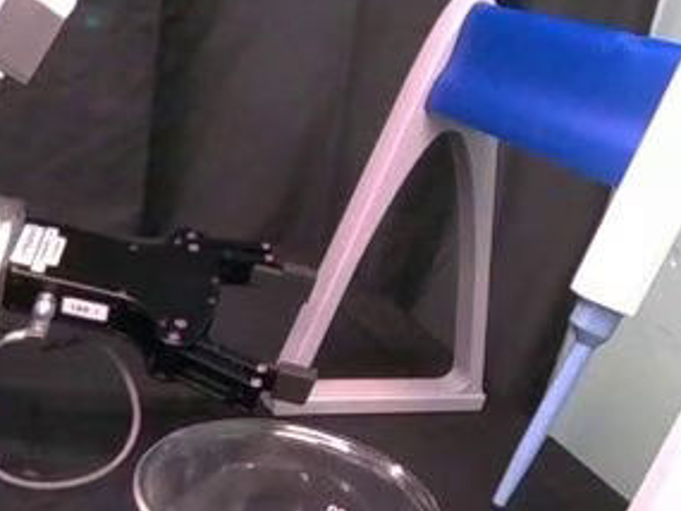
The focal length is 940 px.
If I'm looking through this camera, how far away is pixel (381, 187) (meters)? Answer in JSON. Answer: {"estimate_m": 0.585}
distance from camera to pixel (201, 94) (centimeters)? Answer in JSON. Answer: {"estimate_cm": 91.5}
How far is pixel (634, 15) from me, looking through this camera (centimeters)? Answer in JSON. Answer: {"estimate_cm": 96.2}
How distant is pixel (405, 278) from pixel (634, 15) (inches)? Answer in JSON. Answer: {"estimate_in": 14.1}
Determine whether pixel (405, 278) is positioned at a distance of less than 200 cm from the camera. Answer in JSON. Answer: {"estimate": true}
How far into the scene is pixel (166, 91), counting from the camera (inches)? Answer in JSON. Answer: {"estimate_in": 35.6}
